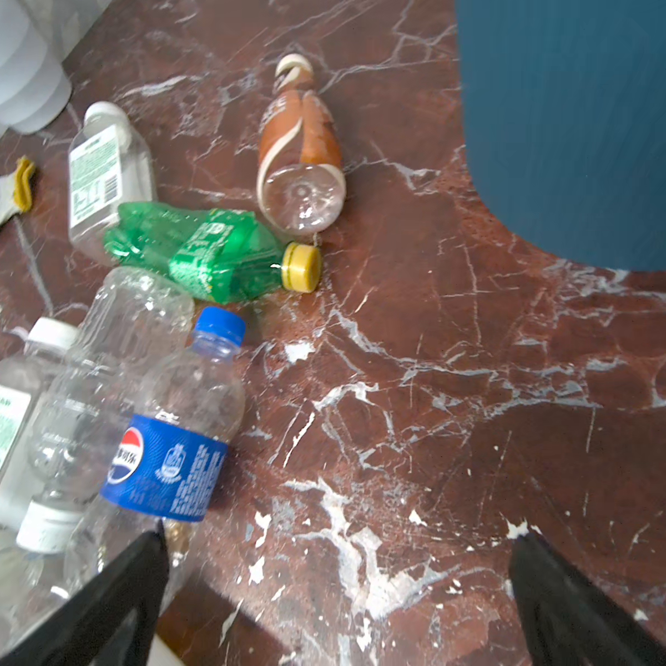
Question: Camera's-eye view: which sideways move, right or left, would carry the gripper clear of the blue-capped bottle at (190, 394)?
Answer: right

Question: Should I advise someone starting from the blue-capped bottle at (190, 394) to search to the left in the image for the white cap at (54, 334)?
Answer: yes

